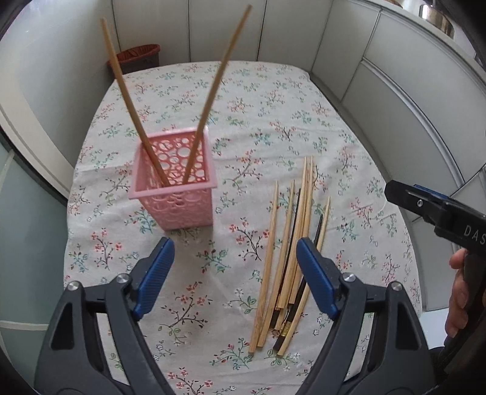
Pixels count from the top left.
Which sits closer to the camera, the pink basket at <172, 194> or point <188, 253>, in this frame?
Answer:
the pink basket at <172, 194>
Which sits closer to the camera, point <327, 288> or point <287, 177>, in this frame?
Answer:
point <327, 288>
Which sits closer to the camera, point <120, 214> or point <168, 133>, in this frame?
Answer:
point <168, 133>
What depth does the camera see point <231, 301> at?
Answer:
18.9 centimetres
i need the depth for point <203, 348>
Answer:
15.6 centimetres
